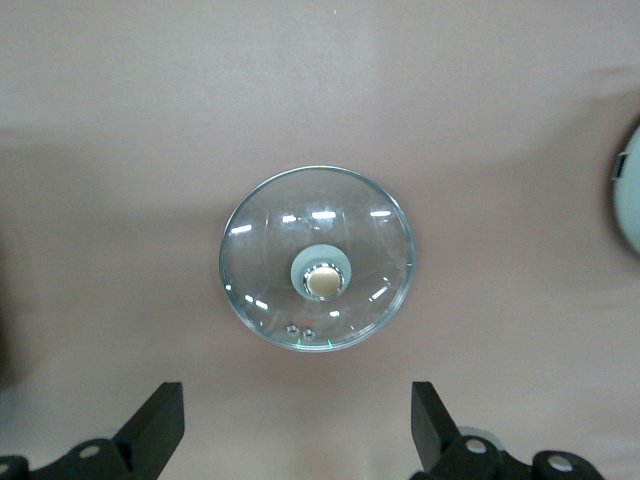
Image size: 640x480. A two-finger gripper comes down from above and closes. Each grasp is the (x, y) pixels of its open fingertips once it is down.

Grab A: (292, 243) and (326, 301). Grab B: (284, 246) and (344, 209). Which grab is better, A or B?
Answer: A

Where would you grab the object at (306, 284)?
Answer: [[284, 278], [356, 257]]

